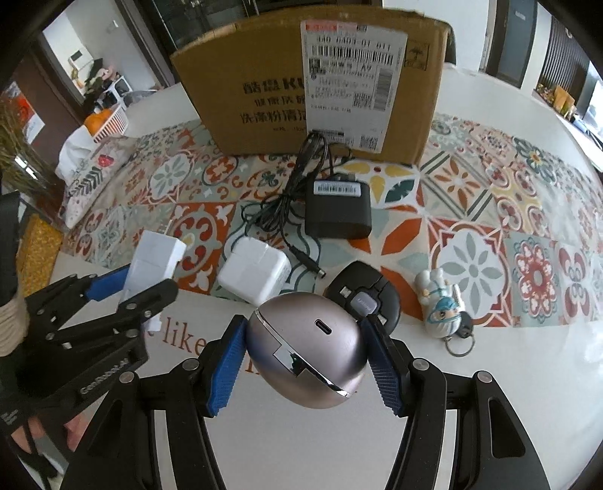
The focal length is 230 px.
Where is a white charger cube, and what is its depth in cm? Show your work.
Location: (254, 273)
Edges: (240, 299), (269, 245)
Span in pixels = √((269 - 240)² + (299 - 245)²) = 61 px
Physical span ≈ 4.6 cm
Distance = focal length × physical span / span in pixels = 230 × 4.6 / 61 = 17.3 cm
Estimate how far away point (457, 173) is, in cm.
20.3
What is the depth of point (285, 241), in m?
0.190
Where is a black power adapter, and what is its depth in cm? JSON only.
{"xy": [337, 213], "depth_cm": 17.2}
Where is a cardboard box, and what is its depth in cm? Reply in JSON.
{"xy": [313, 83], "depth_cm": 15.0}
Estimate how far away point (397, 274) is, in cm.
17.6
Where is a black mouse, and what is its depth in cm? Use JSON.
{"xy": [364, 296], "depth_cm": 14.7}
